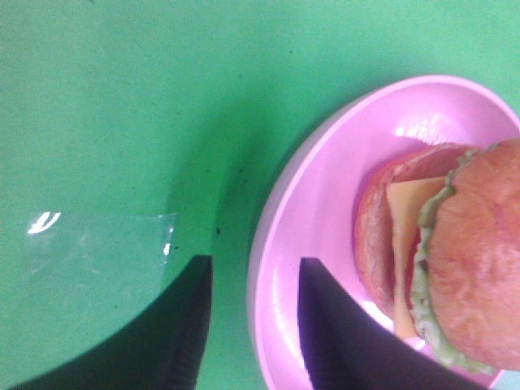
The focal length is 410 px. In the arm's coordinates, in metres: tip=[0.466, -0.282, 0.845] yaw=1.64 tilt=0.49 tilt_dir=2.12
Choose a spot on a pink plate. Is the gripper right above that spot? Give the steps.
Pink plate: pixel (307, 215)
Spot straight below the gripper: (188, 237)
Error right in the image: about 0.061 m
Error up in the image: about 0.007 m
Image right, in the arm's axes = (cos(yaw), sin(yaw)) = (cos(1.64), sin(1.64)) = (-0.069, 0.998)
Image up, in the arm's axes = (-sin(yaw), cos(yaw)) = (-0.998, -0.069)
Move = error right * image right + error up * image up = 0.061 * (-0.069, 0.998) + 0.007 * (-0.998, -0.069) = (-0.011, 0.060) m
Target = tip + move = (0.466, -0.282) + (-0.011, 0.060) = (0.455, -0.222) m
Length of the move = sqrt((-0.011)^2 + 0.060^2) = 0.061 m
Lined up (within 0.02 m)? 0.061 >= 0.02, so no
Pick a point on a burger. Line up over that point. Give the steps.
Burger: pixel (437, 227)
Spot straight below the gripper: (188, 237)
Error right in the image: about 0.090 m
Error up in the image: about 0.011 m
Image right, in the arm's axes = (cos(yaw), sin(yaw)) = (cos(1.64), sin(1.64)) = (-0.069, 0.998)
Image up, in the arm's axes = (-sin(yaw), cos(yaw)) = (-0.998, -0.069)
Move = error right * image right + error up * image up = 0.090 * (-0.069, 0.998) + 0.011 * (-0.998, -0.069) = (-0.017, 0.089) m
Target = tip + move = (0.466, -0.282) + (-0.017, 0.089) = (0.449, -0.193) m
Length of the move = sqrt((-0.017)^2 + 0.089^2) = 0.091 m
Lined up already (within 0.02 m)? 0.091 >= 0.02, so no
